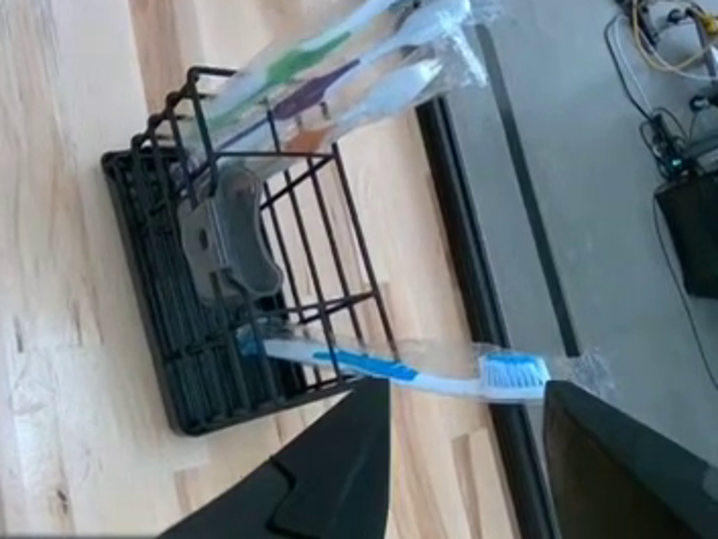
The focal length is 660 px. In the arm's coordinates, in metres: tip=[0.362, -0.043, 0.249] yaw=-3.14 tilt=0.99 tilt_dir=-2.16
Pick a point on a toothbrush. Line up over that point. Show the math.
Toothbrush: pixel (511, 381)
Going straight down, the gripper lands at: (46, 512)
Error right in the image: about 0.114 m
Error up in the image: about 0.045 m
Image right, in the arm's axes = (cos(yaw), sin(yaw)) = (cos(-3.14), sin(-3.14)) = (-1.000, -0.002)
Image up, in the arm's axes = (-sin(yaw), cos(yaw)) = (0.002, -1.000)
Move = error right * image right + error up * image up = 0.114 * (-1.000, -0.002) + 0.045 * (0.002, -1.000) = (-0.114, -0.045) m
Target = tip + move = (0.362, -0.043) + (-0.114, -0.045) = (0.248, -0.088) m
Distance to move = sqrt((-0.114)^2 + (-0.045)^2) = 0.123 m
Lined up before moving (within 0.02 m)? 0.123 >= 0.02, so no
